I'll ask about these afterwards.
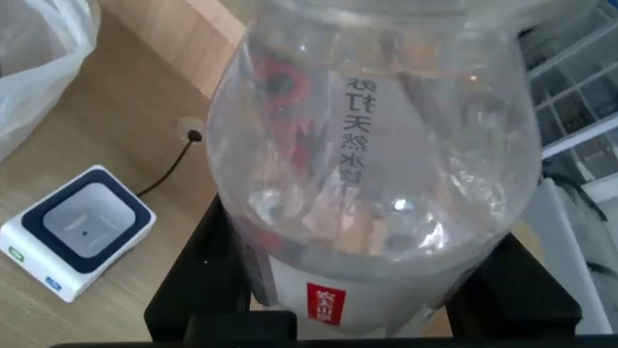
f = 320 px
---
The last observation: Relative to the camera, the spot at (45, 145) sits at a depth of 0.370 m.
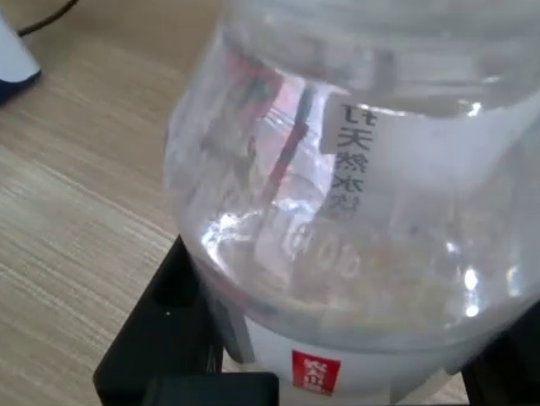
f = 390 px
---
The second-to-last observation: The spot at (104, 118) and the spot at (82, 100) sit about 0.034 m from each other.
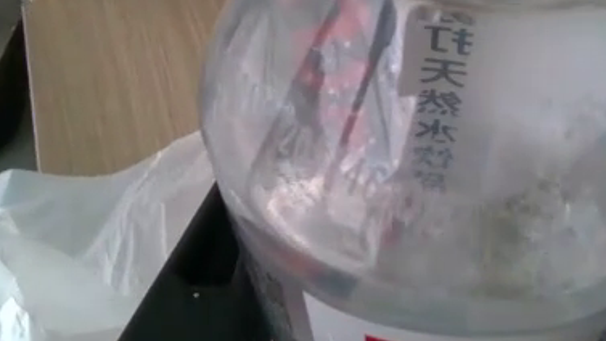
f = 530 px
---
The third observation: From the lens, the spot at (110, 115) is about 0.297 m away.
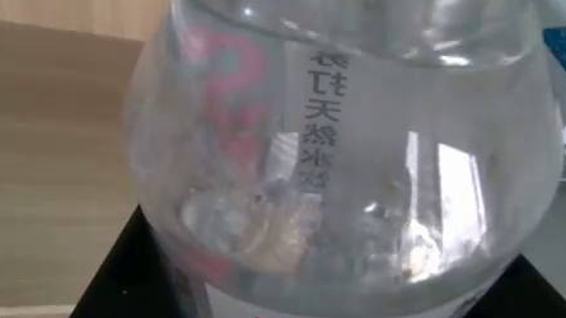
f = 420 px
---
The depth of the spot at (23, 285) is 0.450 m.
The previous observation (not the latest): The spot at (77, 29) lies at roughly 0.344 m from the camera.
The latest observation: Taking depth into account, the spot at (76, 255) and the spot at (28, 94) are 0.251 m apart.
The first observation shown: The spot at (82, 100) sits 0.421 m from the camera.
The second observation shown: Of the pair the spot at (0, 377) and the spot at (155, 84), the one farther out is the spot at (155, 84).
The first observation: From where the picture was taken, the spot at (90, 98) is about 0.427 m away.
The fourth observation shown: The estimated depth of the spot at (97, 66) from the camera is 0.647 m.
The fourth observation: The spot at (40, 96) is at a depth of 0.582 m.
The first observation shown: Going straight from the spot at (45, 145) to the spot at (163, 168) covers 0.132 m.
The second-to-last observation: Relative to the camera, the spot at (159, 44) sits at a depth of 0.333 m.
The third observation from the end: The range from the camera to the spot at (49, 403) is 0.208 m.
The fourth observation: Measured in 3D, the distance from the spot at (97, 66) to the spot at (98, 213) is 0.252 m.
